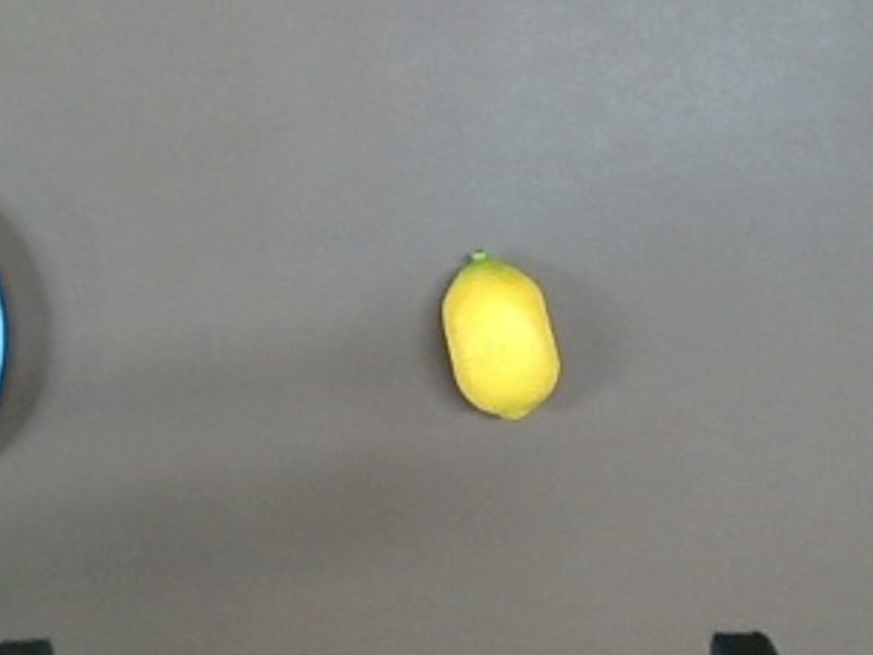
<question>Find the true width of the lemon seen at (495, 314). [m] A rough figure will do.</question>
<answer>about 0.05 metres</answer>
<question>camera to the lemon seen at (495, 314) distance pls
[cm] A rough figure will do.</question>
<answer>about 58 centimetres</answer>
